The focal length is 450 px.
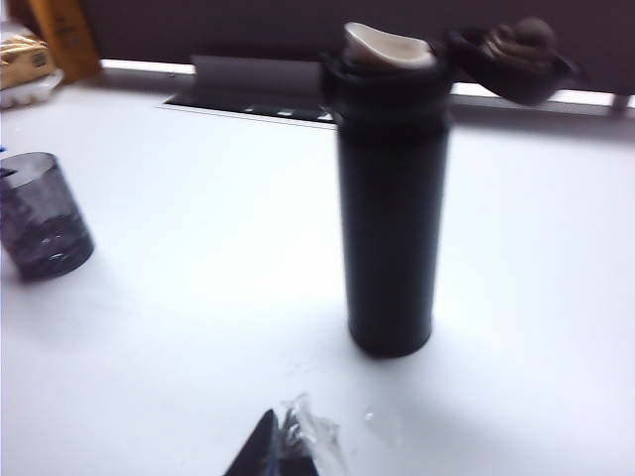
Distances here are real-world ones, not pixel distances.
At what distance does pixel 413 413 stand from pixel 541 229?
0.764 ft

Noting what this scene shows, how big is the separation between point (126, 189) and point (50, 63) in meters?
0.477

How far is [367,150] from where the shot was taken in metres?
0.231

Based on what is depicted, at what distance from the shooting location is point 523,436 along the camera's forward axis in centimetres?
27.1

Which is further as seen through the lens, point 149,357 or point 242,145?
point 242,145

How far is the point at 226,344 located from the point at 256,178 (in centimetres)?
25.9

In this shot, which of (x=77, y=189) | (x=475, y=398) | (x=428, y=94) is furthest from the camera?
(x=77, y=189)

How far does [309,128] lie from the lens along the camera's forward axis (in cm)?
65.6

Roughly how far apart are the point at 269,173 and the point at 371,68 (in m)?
0.355

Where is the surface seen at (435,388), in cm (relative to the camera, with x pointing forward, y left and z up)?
(30.3, -7.5, -10.1)

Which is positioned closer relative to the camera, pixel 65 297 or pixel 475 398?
pixel 475 398

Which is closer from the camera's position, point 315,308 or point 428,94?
point 428,94

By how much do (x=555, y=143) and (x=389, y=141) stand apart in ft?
1.359

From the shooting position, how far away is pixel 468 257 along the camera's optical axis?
403mm

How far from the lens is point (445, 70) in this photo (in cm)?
21.6

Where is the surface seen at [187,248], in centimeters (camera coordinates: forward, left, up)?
(45.3, 13.7, -1.2)

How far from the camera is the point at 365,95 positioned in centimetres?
21.6

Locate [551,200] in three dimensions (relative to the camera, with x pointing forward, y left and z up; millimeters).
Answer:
(460, -231, 36)

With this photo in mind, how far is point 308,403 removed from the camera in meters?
0.303

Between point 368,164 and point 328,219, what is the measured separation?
0.776 ft

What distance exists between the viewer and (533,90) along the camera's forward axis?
0.212 m

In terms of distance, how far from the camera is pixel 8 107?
0.851m

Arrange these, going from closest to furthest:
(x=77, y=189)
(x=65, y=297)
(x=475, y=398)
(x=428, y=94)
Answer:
(x=428, y=94) < (x=475, y=398) < (x=65, y=297) < (x=77, y=189)
